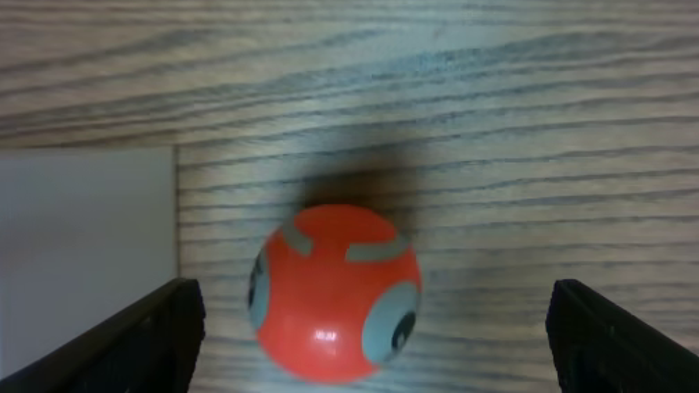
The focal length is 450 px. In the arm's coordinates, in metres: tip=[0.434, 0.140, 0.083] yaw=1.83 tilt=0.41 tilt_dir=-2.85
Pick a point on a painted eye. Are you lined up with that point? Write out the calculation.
Painted eye: pixel (389, 325)
Going straight down, the gripper lands at: (369, 254)
Gap right in the picture ≈ 0.007 m
Gap up in the picture ≈ -0.020 m
Picture right, in the arm's axes = (cos(yaw), sin(yaw)) = (cos(1.83), sin(1.83)) = (-0.256, 0.967)
Picture up, in the arm's axes = (-sin(yaw), cos(yaw)) = (-0.967, -0.256)
Move = gap right × picture right + gap up × picture up = 0.007 × (-0.256, 0.967) + (-0.020) × (-0.967, -0.256) = (0.018, 0.012) m
Target = tip + move = (0.434, 0.140) + (0.018, 0.012) = (0.452, 0.152) m
Length of the move = √(0.018² + 0.012²) = 0.022 m
Lined up (within 0.02 m)? 0.022 ≥ 0.02, so no
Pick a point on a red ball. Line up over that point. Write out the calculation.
Red ball: pixel (336, 274)
Going straight down, the gripper lands at: (369, 254)
Gap right in the picture ≈ -0.009 m
Gap up in the picture ≈ -0.005 m
Picture right, in the arm's axes = (cos(yaw), sin(yaw)) = (cos(1.83), sin(1.83)) = (-0.256, 0.967)
Picture up, in the arm's axes = (-sin(yaw), cos(yaw)) = (-0.967, -0.256)
Move = gap right × picture right + gap up × picture up = -0.009 × (-0.256, 0.967) + (-0.005) × (-0.967, -0.256) = (0.007, -0.007) m
Target = tip + move = (0.434, 0.140) + (0.007, -0.007) = (0.441, 0.133) m
Length of the move = √(0.007² + (-0.007)²) = 0.010 m
Lined up to begin with (within 0.02 m)? 0.010 < 0.02, so yes
